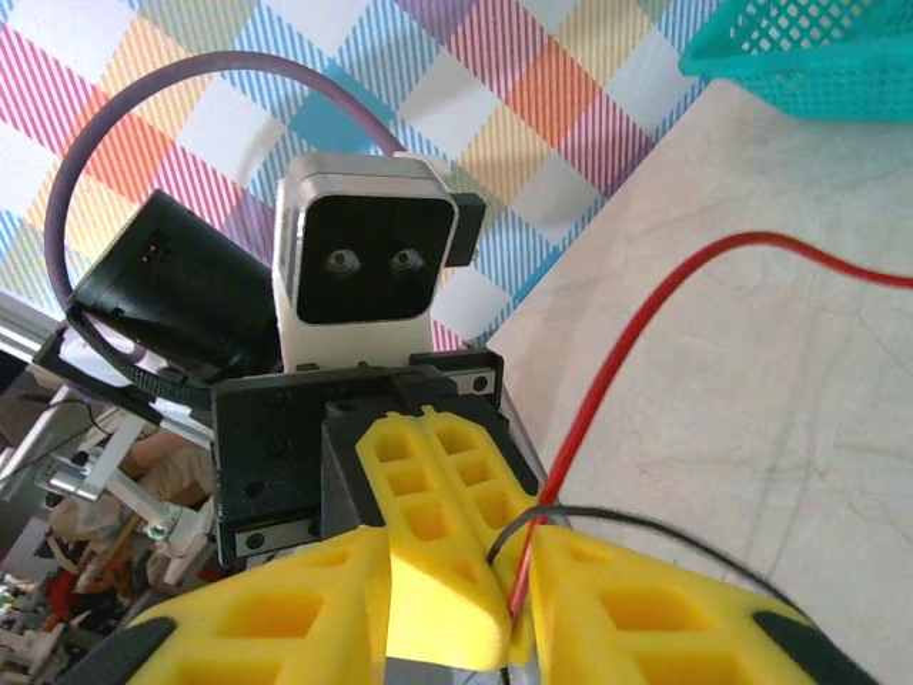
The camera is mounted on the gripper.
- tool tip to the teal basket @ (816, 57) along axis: 29.8 cm
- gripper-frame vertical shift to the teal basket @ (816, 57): up: 8.0 cm
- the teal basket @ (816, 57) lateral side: right
